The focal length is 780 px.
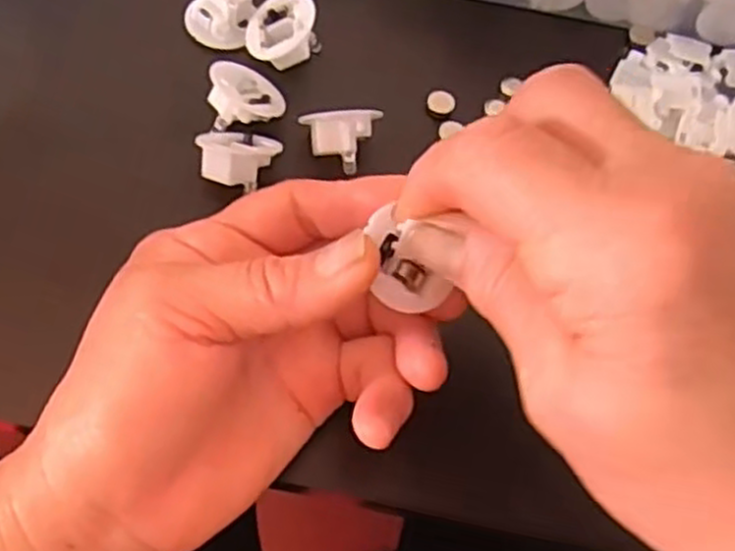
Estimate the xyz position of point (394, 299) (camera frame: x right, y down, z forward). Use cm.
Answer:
(0.8, 0.7, 23.5)

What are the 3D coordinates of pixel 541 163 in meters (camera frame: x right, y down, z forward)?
(0.037, -0.024, 0.172)

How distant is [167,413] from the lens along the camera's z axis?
213 mm

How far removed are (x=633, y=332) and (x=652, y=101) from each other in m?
0.219

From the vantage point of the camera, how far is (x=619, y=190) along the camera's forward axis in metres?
0.163

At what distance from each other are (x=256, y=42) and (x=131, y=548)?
21.2cm

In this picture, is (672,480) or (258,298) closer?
(672,480)

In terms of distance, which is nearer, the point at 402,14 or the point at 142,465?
the point at 142,465

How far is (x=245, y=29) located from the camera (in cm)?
33.8

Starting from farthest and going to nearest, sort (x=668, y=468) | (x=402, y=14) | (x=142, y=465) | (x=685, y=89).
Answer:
1. (x=402, y=14)
2. (x=685, y=89)
3. (x=142, y=465)
4. (x=668, y=468)

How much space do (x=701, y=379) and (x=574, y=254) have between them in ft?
0.107

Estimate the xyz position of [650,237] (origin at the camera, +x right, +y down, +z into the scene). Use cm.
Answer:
(5.4, -0.7, 15.6)

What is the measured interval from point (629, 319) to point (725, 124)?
0.218 m

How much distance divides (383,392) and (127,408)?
7.3 cm

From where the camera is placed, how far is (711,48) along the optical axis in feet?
1.211

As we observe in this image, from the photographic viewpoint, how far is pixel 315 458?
288 millimetres

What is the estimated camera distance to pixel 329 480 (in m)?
0.294

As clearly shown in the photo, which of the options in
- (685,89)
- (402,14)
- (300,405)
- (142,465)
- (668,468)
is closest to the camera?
(668,468)

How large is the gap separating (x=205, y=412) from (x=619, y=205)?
0.406 ft

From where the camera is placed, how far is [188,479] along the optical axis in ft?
0.727

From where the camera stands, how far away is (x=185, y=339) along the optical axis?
0.689 ft

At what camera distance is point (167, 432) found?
8.43 inches

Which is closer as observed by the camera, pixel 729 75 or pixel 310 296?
pixel 310 296
